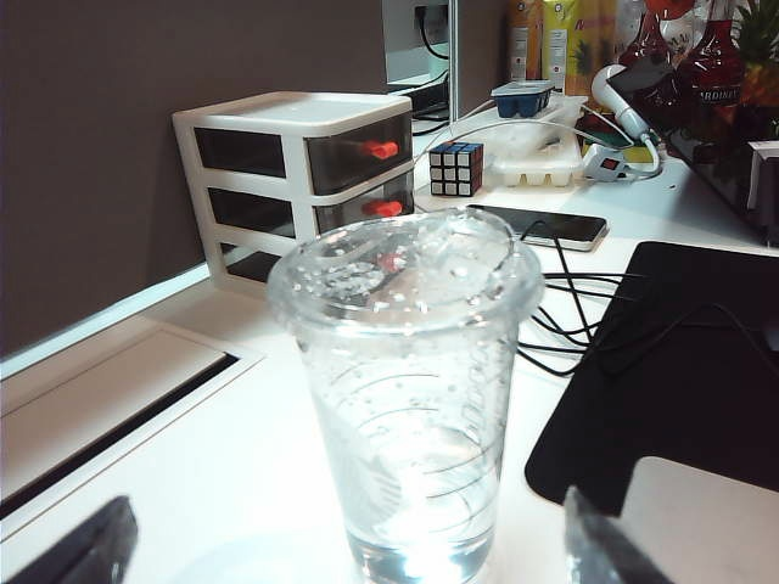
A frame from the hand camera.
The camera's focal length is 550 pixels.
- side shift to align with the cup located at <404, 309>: right 10 mm
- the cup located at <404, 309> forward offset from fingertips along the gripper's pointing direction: 78 mm
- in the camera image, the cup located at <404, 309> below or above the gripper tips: above
